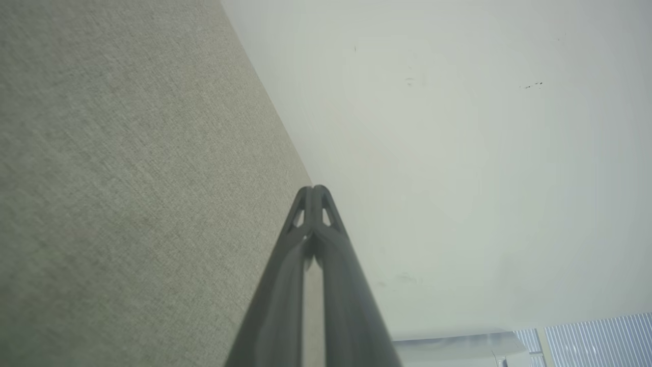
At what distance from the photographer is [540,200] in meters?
0.691

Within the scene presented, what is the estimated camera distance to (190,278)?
17.3 cm

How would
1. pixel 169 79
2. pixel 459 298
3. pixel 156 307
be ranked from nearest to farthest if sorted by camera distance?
1. pixel 156 307
2. pixel 169 79
3. pixel 459 298

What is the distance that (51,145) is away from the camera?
0.119 metres

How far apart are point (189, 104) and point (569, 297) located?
4.294 feet

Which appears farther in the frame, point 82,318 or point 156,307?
point 156,307

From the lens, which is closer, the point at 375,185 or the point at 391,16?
the point at 391,16

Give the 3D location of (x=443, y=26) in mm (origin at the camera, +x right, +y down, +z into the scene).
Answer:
(233, -297, 490)

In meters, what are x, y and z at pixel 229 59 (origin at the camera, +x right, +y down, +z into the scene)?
(-0.112, -0.135, 0.288)

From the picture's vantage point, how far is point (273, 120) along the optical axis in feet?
1.148

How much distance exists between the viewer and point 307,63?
1.836 feet

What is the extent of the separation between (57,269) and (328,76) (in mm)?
549

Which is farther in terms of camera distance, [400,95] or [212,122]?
[400,95]

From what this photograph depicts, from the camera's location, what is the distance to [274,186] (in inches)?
11.98

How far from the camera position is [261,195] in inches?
10.79

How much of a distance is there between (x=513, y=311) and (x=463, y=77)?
3.358 ft

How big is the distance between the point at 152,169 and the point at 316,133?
0.506m

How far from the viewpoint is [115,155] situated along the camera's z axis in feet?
0.482

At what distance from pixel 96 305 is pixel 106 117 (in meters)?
0.106

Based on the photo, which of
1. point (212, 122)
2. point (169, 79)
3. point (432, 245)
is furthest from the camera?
point (432, 245)

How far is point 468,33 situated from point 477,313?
1106 millimetres

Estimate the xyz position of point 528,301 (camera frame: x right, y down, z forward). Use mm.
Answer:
(797, 497, 957)

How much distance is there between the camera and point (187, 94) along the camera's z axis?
0.211m
